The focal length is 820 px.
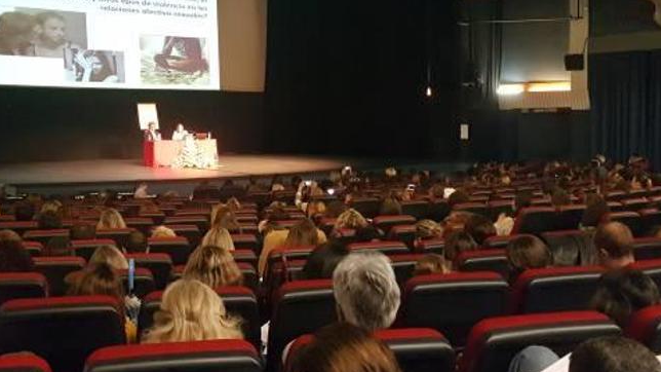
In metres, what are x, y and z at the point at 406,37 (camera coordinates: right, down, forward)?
(1.93, -3.75, 20.90)

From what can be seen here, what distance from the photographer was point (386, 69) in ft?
69.5

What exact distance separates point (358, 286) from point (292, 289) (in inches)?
22.1

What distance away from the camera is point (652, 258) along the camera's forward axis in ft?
16.6

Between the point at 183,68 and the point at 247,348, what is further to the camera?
the point at 183,68

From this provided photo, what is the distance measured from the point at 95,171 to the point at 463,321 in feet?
47.0

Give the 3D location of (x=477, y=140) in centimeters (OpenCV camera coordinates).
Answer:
(381, -118, 2144)

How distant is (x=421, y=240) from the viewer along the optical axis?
5.53m

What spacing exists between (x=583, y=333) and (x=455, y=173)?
53.3ft

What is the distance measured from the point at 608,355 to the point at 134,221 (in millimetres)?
6268

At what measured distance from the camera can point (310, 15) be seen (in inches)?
853

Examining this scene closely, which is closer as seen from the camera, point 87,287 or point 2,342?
point 2,342

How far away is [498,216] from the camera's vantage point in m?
7.75

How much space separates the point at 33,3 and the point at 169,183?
469 cm

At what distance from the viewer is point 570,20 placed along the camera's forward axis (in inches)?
797

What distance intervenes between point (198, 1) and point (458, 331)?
1634cm

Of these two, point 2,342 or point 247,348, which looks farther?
point 2,342

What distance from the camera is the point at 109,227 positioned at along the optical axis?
667cm

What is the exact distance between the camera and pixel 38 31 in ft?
52.8

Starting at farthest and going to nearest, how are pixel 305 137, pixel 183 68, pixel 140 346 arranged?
pixel 305 137 > pixel 183 68 > pixel 140 346

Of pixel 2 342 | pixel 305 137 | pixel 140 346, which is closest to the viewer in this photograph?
pixel 140 346

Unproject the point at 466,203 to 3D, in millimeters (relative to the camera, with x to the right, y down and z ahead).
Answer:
(1367, 182, 8315)

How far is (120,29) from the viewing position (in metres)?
17.1
